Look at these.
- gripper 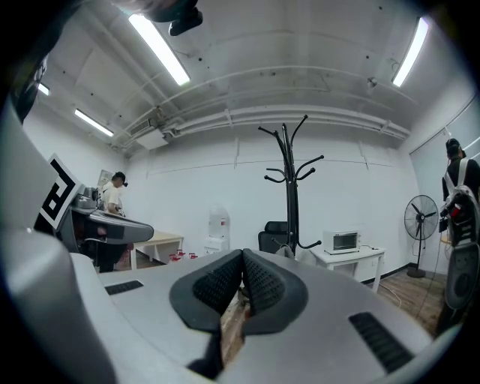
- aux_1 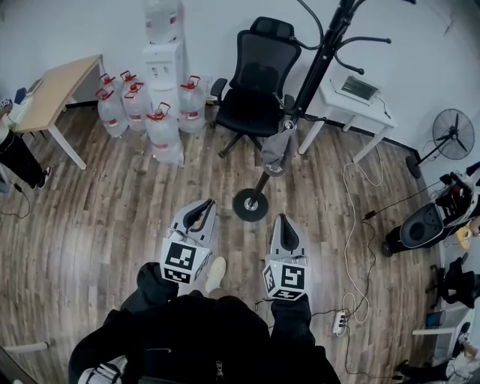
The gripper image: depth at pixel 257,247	5.7 ft
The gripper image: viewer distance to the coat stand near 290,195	1.8 ft
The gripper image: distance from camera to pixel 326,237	4.0 ft
